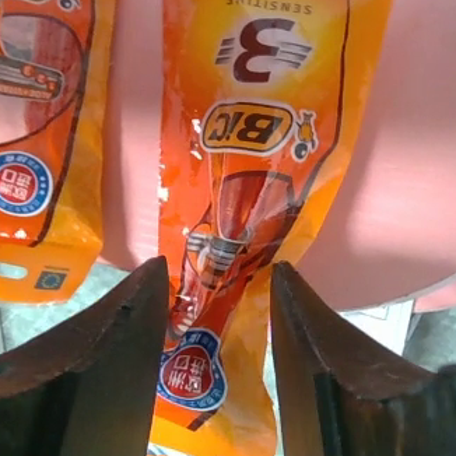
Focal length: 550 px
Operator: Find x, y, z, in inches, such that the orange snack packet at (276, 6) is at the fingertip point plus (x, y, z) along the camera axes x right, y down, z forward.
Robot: (0.7, -2.9, 0.2)
